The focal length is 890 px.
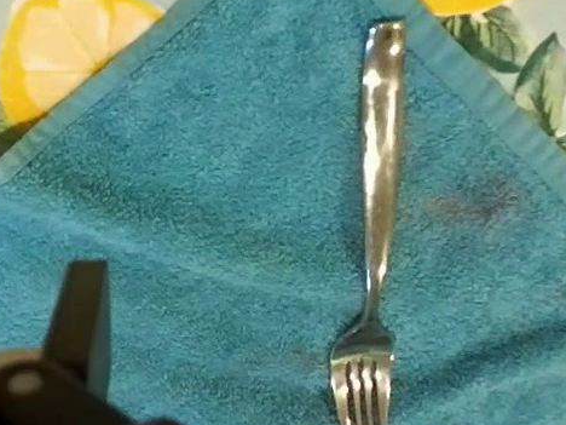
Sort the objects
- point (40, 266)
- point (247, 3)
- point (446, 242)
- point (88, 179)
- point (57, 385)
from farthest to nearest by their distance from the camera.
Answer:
point (446, 242), point (40, 266), point (88, 179), point (247, 3), point (57, 385)

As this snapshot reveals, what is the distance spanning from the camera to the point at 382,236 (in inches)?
14.68

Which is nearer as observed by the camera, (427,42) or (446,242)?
(427,42)

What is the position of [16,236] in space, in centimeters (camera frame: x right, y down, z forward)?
(-11.0, 1.0, 35.6)

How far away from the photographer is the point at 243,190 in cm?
36.2

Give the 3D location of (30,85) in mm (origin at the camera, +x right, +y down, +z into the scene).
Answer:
(-96, -48, 328)

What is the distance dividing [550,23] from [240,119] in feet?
0.409

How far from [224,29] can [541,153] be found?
0.476 ft

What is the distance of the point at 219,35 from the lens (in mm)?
322

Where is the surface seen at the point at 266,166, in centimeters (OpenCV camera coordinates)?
(-0.7, -1.9, 35.8)

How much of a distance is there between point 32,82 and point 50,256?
0.077m

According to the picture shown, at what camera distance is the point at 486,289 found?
1.339 ft

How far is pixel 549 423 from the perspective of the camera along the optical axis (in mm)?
463

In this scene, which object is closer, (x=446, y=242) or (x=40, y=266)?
(x=40, y=266)

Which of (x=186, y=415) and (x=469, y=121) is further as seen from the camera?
(x=186, y=415)

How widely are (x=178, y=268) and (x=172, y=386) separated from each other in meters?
0.066

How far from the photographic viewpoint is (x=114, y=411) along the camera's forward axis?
107 millimetres

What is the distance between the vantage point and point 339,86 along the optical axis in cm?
34.4

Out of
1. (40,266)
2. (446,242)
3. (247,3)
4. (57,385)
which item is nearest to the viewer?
(57,385)

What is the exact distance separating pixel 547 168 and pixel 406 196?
0.195 feet

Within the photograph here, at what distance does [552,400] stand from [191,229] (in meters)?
0.209

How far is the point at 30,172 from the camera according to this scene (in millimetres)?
326

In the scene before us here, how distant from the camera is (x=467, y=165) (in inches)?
14.73
